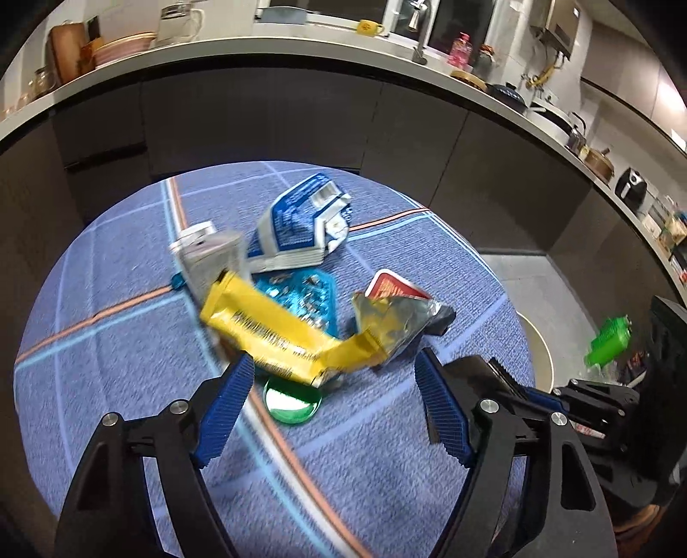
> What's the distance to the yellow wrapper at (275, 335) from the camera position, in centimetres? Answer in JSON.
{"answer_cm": 16.3}
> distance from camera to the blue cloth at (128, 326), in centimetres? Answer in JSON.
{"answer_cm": 16.9}
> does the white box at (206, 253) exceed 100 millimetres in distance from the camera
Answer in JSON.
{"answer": true}
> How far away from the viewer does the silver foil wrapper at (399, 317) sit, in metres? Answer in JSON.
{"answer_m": 0.177}
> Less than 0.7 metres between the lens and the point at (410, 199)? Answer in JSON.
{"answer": true}
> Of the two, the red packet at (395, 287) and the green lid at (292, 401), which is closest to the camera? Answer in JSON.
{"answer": "green lid"}
